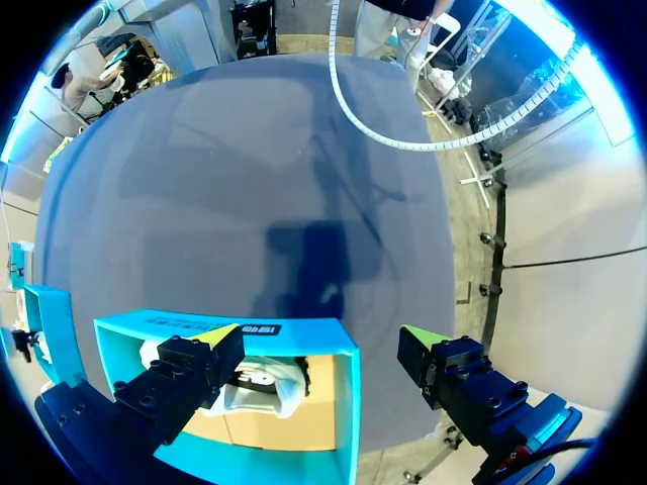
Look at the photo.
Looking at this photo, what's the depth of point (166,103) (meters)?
roughly 0.358 m
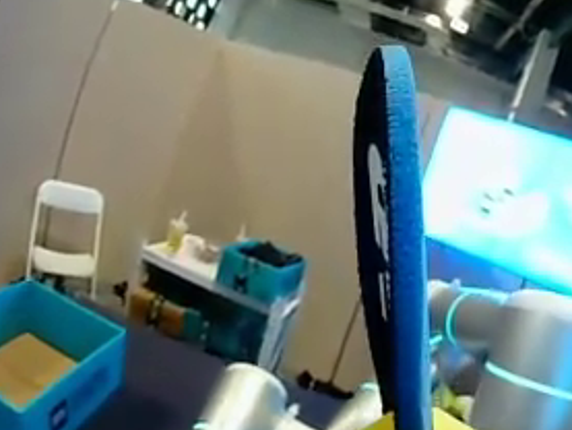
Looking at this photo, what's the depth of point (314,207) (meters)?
roughly 2.508 m
